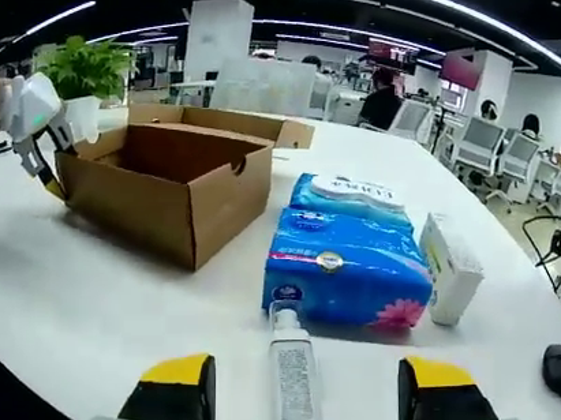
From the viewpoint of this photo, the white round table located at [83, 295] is 21.7 cm away.
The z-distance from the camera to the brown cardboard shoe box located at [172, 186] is 23.5 cm.
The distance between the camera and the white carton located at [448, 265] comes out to 22.4 cm.
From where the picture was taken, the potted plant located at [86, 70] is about 64.7 cm away.
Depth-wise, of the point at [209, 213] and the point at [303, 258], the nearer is the point at [303, 258].
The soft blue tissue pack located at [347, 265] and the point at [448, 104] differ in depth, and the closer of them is the soft blue tissue pack located at [347, 265].
